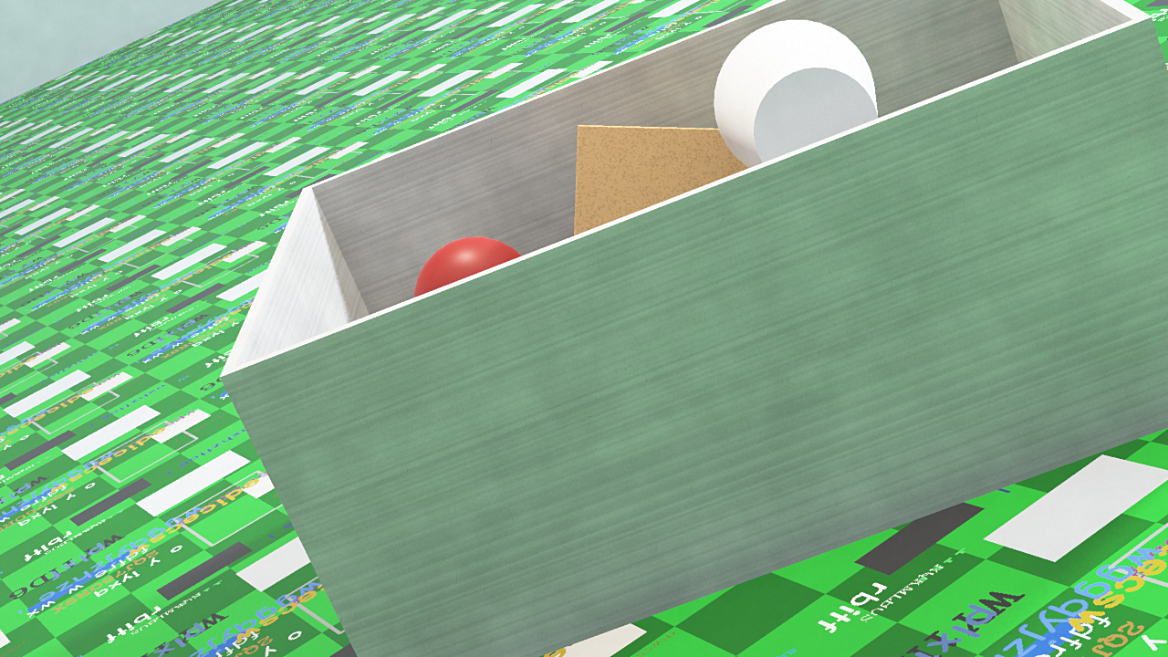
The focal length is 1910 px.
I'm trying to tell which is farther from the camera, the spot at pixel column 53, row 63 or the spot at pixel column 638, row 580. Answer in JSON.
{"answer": "spot at pixel column 53, row 63"}

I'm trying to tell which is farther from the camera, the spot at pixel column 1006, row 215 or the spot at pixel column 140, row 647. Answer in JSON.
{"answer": "spot at pixel column 140, row 647"}

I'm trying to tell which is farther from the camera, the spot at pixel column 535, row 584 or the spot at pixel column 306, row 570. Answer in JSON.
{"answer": "spot at pixel column 306, row 570"}

